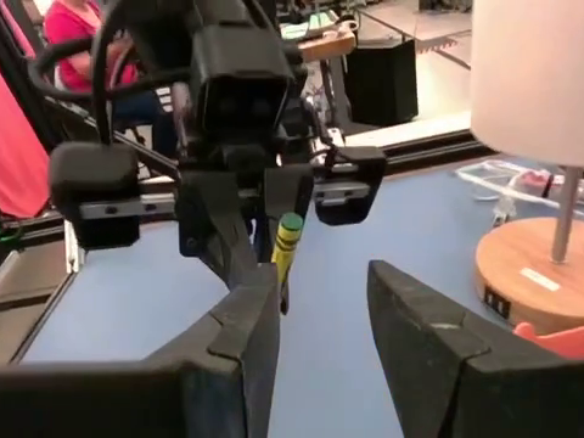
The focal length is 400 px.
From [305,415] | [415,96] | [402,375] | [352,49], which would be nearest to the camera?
[402,375]

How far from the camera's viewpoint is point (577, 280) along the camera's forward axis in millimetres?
349

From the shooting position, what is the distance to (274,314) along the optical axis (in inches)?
3.59

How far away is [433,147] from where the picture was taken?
67.5 centimetres

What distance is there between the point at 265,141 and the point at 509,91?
0.170 meters

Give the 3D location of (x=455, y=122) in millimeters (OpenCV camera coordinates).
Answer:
(304, -180, 739)

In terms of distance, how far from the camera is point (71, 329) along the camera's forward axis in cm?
48.7

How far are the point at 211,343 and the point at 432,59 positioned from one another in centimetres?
434.3

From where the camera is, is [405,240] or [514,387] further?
[405,240]

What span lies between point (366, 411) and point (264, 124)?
0.247 metres

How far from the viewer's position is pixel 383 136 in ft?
2.448

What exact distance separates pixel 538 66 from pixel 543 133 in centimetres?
4.2

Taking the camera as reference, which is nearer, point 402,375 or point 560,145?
point 402,375

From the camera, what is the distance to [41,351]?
0.466m

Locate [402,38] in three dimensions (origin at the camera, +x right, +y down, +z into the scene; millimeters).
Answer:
(780, -1283, 2809)

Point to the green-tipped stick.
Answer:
(286,247)

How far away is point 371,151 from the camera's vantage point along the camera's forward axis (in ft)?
0.802

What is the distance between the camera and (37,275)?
6.898 ft
